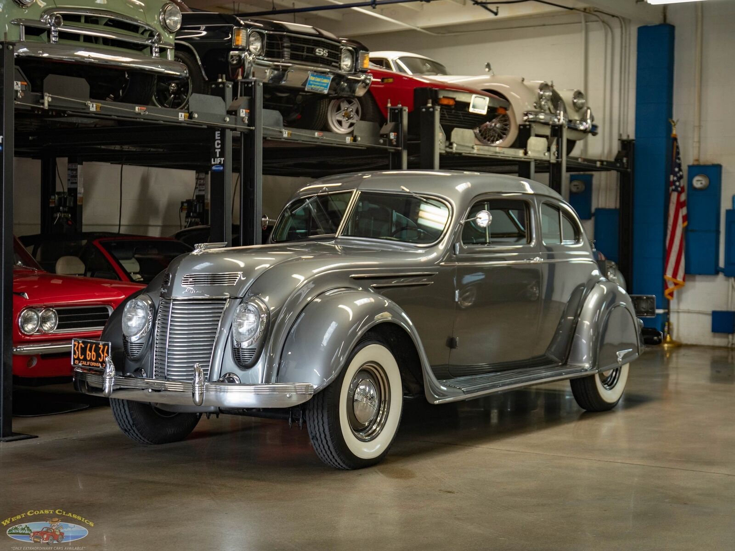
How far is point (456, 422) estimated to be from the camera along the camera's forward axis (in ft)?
22.4

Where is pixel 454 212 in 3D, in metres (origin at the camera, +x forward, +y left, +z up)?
(6.05, -0.56, 0.41)

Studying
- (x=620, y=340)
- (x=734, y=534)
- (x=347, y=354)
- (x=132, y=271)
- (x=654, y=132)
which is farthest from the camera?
(x=654, y=132)

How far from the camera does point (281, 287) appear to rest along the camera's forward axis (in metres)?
5.01

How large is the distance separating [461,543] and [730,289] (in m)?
10.4

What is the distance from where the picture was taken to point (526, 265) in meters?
6.50

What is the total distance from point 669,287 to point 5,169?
32.8 ft

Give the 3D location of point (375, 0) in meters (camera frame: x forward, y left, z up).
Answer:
(12.55, -0.11, 3.68)

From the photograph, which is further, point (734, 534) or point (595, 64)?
point (595, 64)

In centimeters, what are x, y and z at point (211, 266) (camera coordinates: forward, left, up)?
(522, 87, 5)

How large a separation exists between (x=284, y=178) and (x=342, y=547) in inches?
545

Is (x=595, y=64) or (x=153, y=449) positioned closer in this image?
(x=153, y=449)

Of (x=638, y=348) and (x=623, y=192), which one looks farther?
(x=623, y=192)

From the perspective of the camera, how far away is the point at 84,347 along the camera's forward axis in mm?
5465

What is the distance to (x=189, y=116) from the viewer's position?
7.51m

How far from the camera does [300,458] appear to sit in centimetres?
555

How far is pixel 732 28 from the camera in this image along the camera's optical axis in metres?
13.1

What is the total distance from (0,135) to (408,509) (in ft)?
12.0

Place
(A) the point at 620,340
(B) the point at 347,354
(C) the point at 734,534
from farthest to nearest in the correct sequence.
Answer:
(A) the point at 620,340 → (B) the point at 347,354 → (C) the point at 734,534

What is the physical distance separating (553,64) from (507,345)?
936cm

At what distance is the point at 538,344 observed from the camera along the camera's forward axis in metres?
6.65

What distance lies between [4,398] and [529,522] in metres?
3.59

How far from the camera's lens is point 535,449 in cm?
587
